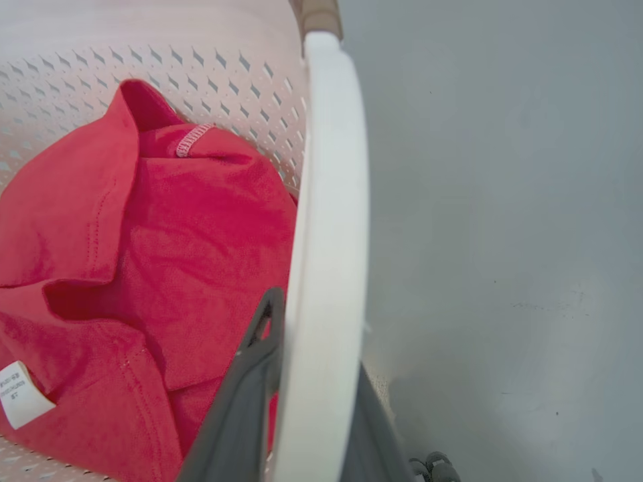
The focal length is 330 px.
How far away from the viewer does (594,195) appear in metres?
0.326

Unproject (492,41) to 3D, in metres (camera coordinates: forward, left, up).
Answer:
(0.366, -0.176, 0.207)

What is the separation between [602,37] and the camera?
1.133ft

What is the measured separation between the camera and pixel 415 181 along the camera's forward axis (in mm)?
308

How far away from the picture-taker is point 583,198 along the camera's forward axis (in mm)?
325

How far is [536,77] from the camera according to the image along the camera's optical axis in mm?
354

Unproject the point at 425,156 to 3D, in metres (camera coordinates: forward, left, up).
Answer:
(0.315, -0.094, 0.076)

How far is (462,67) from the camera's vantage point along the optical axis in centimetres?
36.2

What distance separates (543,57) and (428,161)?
173 mm

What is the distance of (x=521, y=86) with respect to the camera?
35.5cm

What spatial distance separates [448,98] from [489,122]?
47 mm

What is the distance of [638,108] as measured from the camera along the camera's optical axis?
0.333m

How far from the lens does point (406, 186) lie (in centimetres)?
30.6

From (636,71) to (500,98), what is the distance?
126 millimetres

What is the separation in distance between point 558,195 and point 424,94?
0.515 ft

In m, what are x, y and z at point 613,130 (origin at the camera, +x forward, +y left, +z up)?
(0.335, -0.278, 0.105)

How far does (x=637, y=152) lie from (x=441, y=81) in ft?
0.638

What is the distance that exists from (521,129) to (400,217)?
0.534 feet
